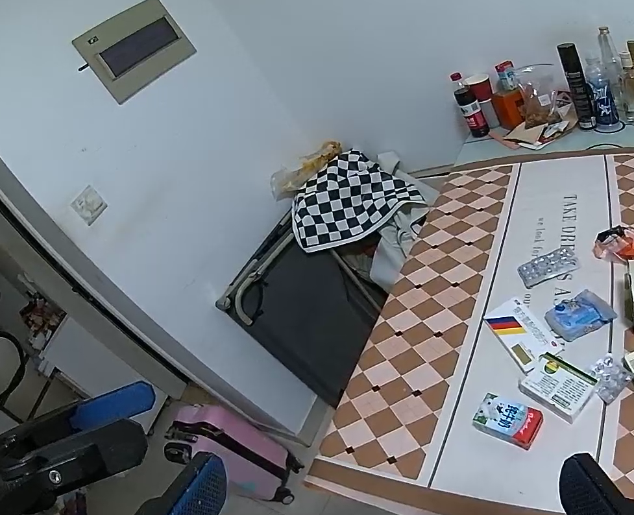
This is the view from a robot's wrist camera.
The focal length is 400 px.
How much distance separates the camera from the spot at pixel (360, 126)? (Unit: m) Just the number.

1.52

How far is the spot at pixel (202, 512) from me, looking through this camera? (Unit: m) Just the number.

0.09

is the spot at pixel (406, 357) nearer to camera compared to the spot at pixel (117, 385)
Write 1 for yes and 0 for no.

1

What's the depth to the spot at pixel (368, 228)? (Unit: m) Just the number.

1.45

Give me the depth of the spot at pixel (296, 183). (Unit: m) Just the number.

1.55

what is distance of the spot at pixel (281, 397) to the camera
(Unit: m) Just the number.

1.53

